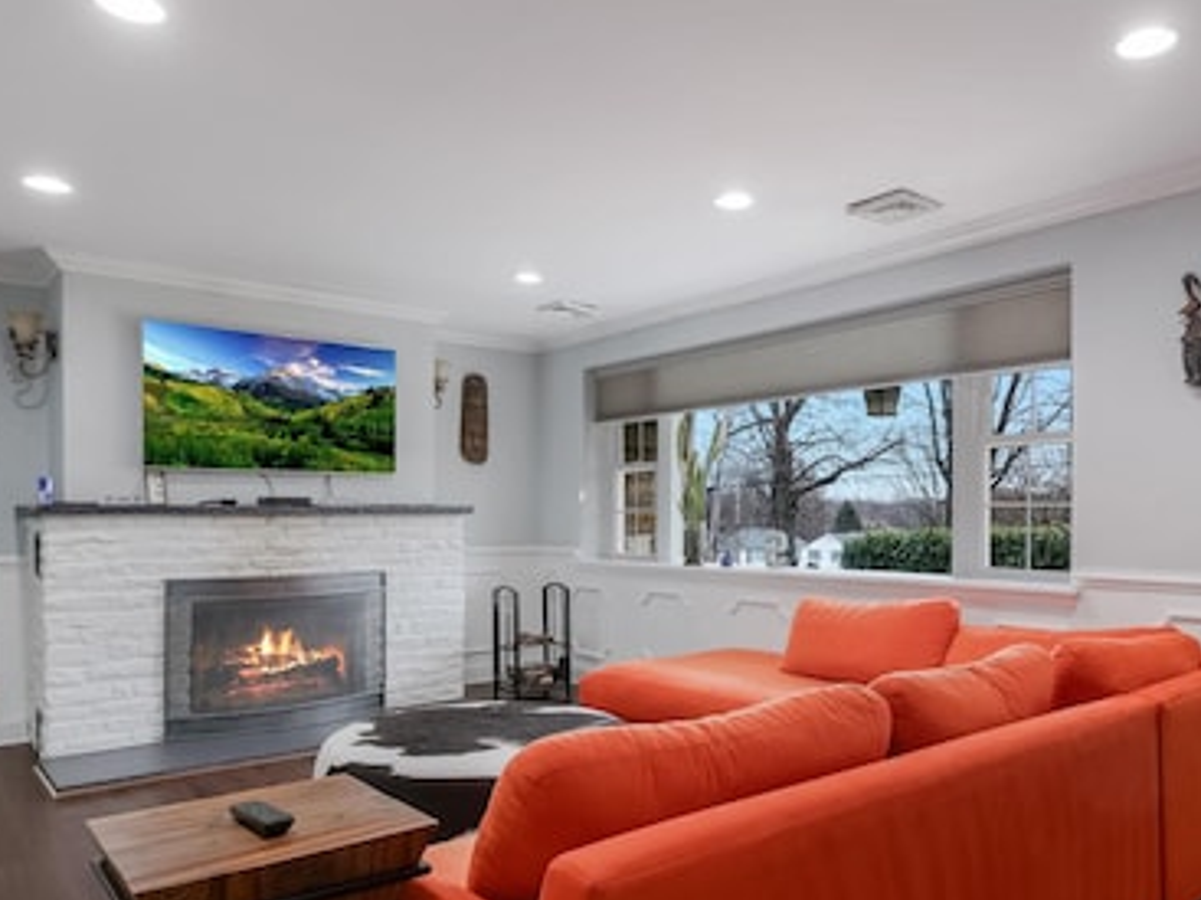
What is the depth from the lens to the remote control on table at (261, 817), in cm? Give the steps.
Opposite edges: (231, 805), (289, 831)
Actual span across the view ≈ 9.9 cm
Span in pixels = √((289 - 231)² + (831 - 805)²) = 64 px
Focal length ≈ 950 px
Depth = focal length × actual span / span in pixels = 950 × 9.9 / 64 = 147.0 cm
